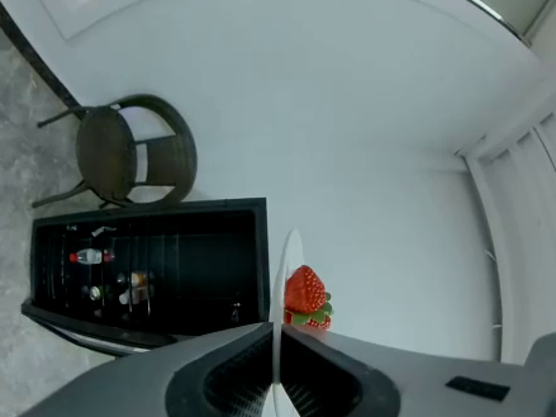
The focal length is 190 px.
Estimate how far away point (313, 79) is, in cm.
70.3
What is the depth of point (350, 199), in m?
1.09
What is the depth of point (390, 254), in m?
1.03
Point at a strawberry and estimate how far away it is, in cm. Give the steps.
Position in the image: (304, 294)
Opposite edges: (305, 266), (305, 312)
Span in the image = 312 − 266 = 46 px
Actual span ≈ 3.3 cm
Depth = focal length × actual span ÷ span in the image = 190 × 3.3 ÷ 46 = 13.6 cm
